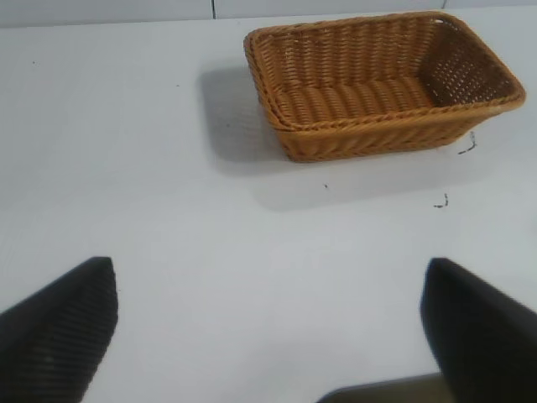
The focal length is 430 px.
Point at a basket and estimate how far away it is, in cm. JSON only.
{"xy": [382, 84], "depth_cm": 54.0}
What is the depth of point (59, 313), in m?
0.093
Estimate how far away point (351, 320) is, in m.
0.358
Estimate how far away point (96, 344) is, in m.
0.111
